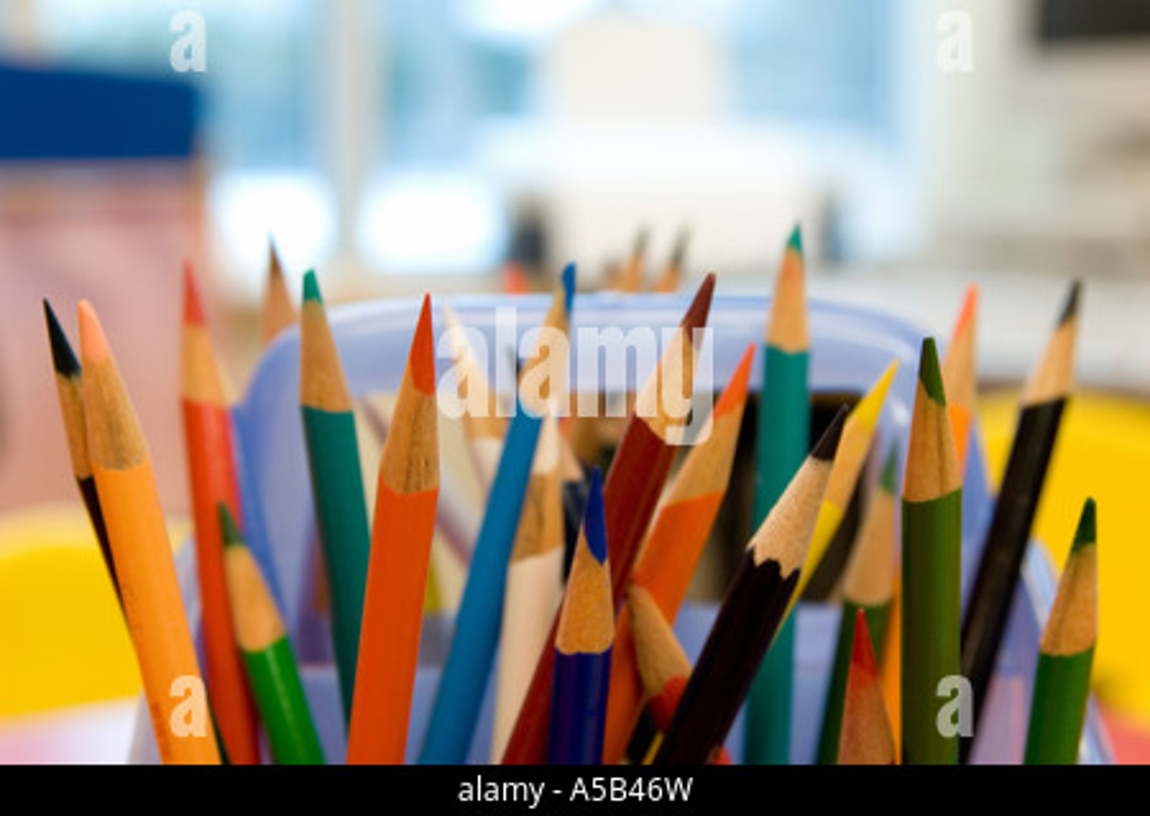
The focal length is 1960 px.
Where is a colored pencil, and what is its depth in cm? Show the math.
Location: (775, 482)
Opposite edges: (765, 763), (796, 226)
Size in the image = √((796 - 765)² + (763 - 226)²) = 538 px
Real size ≈ 8.4 cm
Depth = focal length × real size / size in the image = 1960 × 8.4 / 538 = 30.6 cm
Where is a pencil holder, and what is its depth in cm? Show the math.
Location: (729, 333)
Opposite edges: (238, 441), (1043, 556)
Size in the image = √((1043 - 238)² + (556 - 441)²) = 813 px
Real size ≈ 13.7 cm
Depth = focal length × real size / size in the image = 1960 × 13.7 / 813 = 33.0 cm
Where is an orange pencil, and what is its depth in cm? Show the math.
Location: (205, 525)
Opposite edges: (185, 264), (236, 761)
Size in the image = √((236 - 185)² + (761 - 264)²) = 500 px
Real size ≈ 7.7 cm
Depth = focal length × real size / size in the image = 1960 × 7.7 / 500 = 30.2 cm
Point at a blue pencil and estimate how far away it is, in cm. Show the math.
Location: (486, 579)
Opposite edges: (440, 763), (568, 267)
Size in the image = √((568 - 440)² + (763 - 267)²) = 512 px
Real size ≈ 7.6 cm
Depth = focal length × real size / size in the image = 1960 × 7.6 / 512 = 29.1 cm
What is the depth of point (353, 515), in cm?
28.8
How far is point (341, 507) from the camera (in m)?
0.29
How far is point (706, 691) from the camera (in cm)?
26.3
